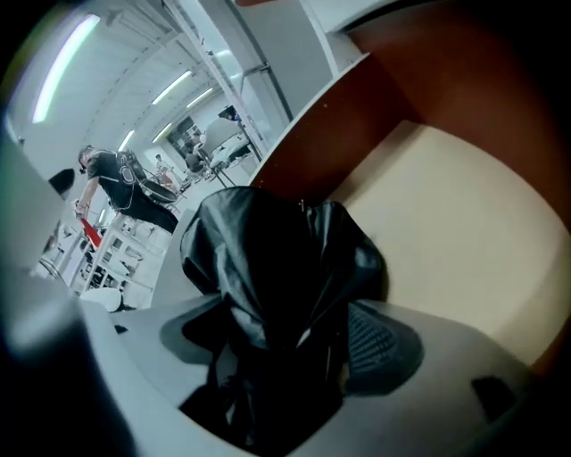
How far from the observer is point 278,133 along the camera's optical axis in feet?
0.953

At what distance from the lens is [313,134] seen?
0.122 metres

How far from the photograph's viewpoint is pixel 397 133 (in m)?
0.120

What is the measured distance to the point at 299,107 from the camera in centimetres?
25.9

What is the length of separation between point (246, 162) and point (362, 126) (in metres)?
1.665

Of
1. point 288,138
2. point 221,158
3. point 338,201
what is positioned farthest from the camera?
point 221,158

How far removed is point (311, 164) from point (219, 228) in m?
0.120

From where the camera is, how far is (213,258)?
102 mm

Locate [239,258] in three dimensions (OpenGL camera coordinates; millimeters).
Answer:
(-34, -20, -89)

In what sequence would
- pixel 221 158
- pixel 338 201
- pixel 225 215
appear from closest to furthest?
pixel 225 215 < pixel 338 201 < pixel 221 158

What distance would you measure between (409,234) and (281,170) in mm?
141

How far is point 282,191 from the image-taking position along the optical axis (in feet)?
0.525

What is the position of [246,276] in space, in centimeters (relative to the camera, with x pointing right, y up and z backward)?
(-2.8, -3.2, -8.6)

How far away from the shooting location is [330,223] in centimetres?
11.4

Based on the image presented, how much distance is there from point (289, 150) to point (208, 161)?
155.3cm

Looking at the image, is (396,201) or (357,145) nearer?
(396,201)

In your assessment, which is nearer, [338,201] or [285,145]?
[285,145]

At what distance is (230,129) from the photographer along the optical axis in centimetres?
121.7

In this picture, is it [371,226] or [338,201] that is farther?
[338,201]

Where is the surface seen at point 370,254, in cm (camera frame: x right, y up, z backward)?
(7.5, -2.3, -11.0)

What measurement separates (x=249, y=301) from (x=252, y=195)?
7.8cm

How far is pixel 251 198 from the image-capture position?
101 mm

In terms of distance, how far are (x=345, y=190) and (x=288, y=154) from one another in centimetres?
8.3
